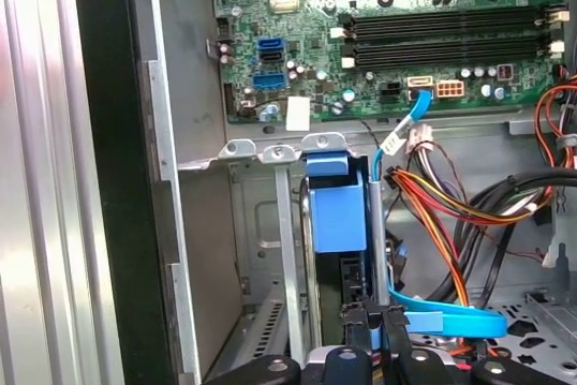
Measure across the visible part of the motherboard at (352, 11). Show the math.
Real span ~ 24.8 cm
Edges: (216, 16), (561, 4)
Apparent span = sqrt((561 - 216)**2 + (16 - 4)**2) = 345 px
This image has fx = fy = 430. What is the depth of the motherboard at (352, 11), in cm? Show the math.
Depth = focal length * real span / apparent span = 430 * 24.8 / 345 = 30.9 cm
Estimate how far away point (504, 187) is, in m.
0.274
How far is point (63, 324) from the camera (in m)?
0.347
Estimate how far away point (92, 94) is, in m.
0.153
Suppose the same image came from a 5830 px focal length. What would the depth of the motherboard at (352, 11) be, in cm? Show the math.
Depth = focal length * real span / apparent span = 5830 * 24.8 / 345 = 419.1 cm
